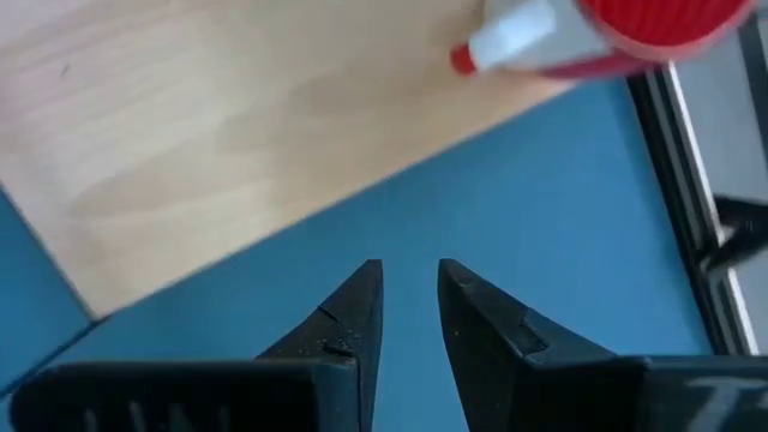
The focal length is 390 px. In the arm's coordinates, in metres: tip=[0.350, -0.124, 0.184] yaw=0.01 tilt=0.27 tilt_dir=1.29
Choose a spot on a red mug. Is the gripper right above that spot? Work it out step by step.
Red mug: pixel (654, 22)
Spot straight below the gripper: (376, 216)
Offset right in the picture ≈ 0.105 m
Offset up in the picture ≈ 0.094 m
Picture right, in the arm's axes = (cos(yaw), sin(yaw)) = (cos(0.01), sin(0.01)) = (1.000, 0.010)
Picture up, in the arm's axes = (-sin(yaw), cos(yaw)) = (-0.010, 1.000)
Move = offset right × picture right + offset up × picture up = 0.105 × (1.000, 0.010) + 0.094 × (-0.010, 1.000) = (0.104, 0.095) m
Target = tip + move = (0.350, -0.124) + (0.104, 0.095) = (0.454, -0.029) m
Length of the move = √(0.104² + 0.095²) = 0.141 m
Lined up (within 0.02 m)? 0.141 ≥ 0.02, so no
